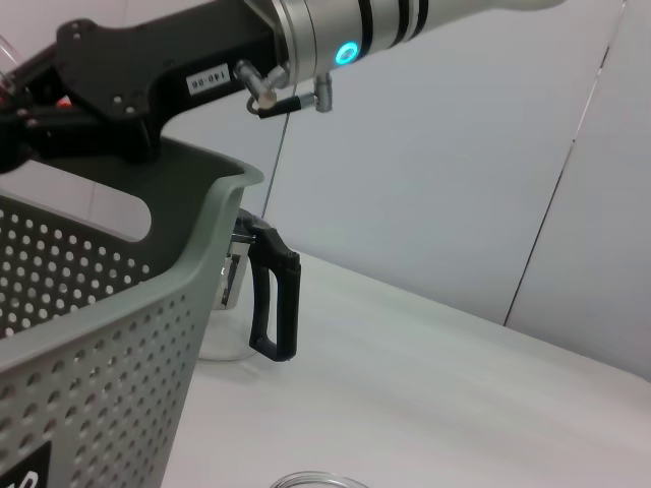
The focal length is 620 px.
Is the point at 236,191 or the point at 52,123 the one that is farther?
the point at 52,123

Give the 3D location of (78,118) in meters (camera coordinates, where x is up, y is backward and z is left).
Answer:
(0.064, -0.309, 0.119)

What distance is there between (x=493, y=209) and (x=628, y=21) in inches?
10.92

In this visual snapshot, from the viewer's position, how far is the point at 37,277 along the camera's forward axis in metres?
0.372

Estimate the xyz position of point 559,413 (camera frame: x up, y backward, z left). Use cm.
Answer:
(-16.4, -61.7, -23.8)

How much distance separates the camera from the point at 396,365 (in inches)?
24.39

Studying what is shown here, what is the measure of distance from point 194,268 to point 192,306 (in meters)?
0.040

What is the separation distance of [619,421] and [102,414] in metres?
0.576

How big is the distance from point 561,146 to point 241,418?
0.575 metres

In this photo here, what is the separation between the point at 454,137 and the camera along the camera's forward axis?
84.6cm

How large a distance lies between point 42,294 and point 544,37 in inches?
26.84

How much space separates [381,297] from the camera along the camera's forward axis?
0.823 meters

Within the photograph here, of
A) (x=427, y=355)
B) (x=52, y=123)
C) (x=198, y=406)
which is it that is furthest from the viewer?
(x=427, y=355)

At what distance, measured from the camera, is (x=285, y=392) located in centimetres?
50.4

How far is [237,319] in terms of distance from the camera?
60.9 centimetres

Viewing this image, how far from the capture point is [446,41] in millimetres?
826

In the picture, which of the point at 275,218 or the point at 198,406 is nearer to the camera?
the point at 198,406

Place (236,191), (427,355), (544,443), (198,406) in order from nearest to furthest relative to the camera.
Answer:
1. (236,191)
2. (198,406)
3. (544,443)
4. (427,355)

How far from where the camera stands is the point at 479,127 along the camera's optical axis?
834mm

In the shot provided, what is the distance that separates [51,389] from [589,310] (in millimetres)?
788

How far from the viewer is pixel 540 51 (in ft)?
2.610

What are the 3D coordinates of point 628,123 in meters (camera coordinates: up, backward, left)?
(0.156, -0.783, -0.386)

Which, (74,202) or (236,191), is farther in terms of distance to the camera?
(74,202)
